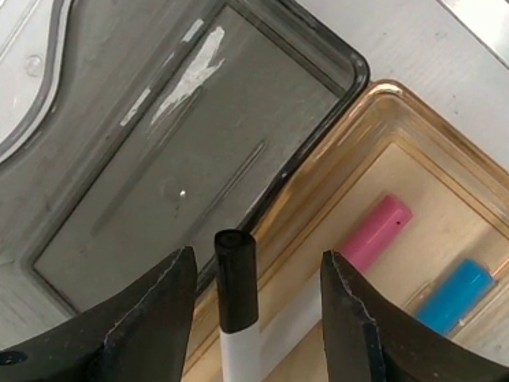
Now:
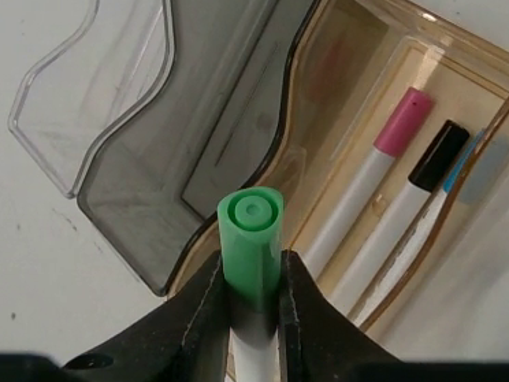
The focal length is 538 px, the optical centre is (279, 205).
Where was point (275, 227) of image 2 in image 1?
moved
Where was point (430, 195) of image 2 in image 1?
hidden
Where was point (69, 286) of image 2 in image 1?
out of view
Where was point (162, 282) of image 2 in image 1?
out of view
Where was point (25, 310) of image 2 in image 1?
out of view
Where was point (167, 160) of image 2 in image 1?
[15, 218]
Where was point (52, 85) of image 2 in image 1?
out of view
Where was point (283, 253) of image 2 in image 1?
on the gripper
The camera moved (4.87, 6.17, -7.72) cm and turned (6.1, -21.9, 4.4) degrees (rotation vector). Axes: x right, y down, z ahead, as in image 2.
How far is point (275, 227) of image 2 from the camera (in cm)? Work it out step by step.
Same point in image 1: it moved, so can't triangulate
Depth ~ 11.0 cm
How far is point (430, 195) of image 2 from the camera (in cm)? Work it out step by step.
Same point in image 1: hidden, so can't triangulate
Depth ~ 23.5 cm
